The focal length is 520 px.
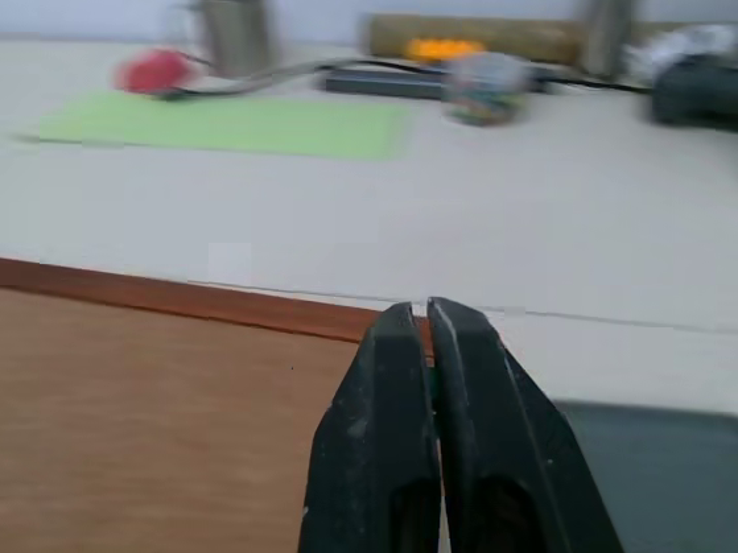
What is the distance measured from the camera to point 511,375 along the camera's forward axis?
71 mm

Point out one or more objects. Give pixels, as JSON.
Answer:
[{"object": "tray", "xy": [668, 477]}]

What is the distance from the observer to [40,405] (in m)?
0.192

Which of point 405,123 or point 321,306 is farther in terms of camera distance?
point 405,123

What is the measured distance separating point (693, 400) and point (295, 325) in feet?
0.529

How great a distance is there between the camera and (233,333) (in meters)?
0.219

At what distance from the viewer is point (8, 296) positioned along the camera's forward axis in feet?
0.792

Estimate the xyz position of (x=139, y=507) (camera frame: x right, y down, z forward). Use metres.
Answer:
(-0.071, 0.071, 0.160)

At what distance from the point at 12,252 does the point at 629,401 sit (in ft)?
1.036

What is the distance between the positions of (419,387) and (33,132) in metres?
0.470

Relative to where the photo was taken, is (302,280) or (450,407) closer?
(450,407)

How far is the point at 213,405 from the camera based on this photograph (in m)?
0.190

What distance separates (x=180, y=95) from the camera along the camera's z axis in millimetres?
480

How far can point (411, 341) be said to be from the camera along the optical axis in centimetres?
7.7

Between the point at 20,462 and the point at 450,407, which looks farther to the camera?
the point at 20,462

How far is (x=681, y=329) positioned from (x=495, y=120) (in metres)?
0.234

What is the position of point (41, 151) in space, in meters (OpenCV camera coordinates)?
(-0.250, -0.096, 0.392)

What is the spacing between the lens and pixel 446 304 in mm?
97
